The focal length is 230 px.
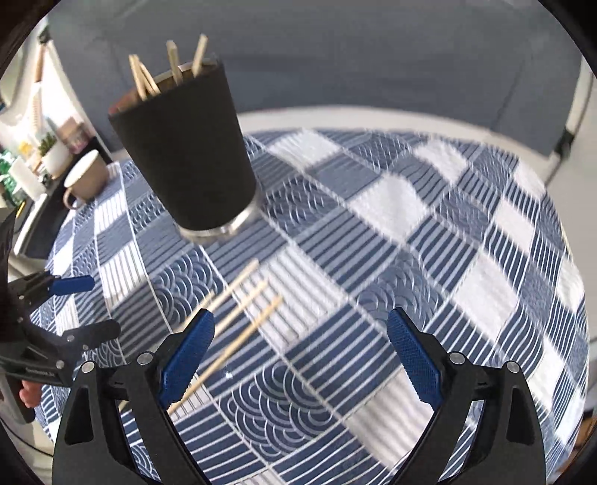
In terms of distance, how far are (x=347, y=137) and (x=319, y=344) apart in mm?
281

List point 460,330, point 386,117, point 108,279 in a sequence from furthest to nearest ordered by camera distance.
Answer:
1. point 386,117
2. point 108,279
3. point 460,330

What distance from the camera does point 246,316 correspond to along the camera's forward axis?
19.1 centimetres

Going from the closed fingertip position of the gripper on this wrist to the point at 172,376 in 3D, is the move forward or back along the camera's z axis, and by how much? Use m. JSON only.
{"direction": "back", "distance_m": 0.064}

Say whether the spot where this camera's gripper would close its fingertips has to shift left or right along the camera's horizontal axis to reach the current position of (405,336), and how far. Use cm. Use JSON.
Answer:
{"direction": "right", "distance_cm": 4.8}

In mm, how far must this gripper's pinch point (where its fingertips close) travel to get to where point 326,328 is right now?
63

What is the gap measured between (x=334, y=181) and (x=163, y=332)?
0.820ft

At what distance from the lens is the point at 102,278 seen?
0.733 ft

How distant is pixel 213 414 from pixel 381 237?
227 mm

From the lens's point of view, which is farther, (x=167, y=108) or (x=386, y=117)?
(x=386, y=117)

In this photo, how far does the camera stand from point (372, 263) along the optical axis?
0.205 m

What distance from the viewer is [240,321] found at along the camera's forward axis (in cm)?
18.9

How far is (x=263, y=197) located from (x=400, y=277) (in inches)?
6.73

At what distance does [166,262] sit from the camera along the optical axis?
227 millimetres

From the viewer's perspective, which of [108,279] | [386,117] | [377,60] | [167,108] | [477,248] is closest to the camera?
[167,108]

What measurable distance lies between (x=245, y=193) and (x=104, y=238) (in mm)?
249

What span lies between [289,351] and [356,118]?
0.371 meters

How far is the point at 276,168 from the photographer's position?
283mm

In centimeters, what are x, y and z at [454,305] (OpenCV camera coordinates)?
(14.7, 5.3, 17.5)

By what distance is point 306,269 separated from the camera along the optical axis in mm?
209

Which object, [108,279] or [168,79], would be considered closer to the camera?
[168,79]

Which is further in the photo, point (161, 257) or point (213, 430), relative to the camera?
point (161, 257)

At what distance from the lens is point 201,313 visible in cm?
10.1

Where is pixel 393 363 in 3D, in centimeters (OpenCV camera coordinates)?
(7.8, 9.4, 15.9)

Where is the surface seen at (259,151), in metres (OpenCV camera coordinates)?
(-0.055, -0.140, 0.306)

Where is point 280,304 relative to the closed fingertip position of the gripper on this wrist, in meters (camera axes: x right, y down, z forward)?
(-0.016, 0.012, 0.065)

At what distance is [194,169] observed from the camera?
16.5cm
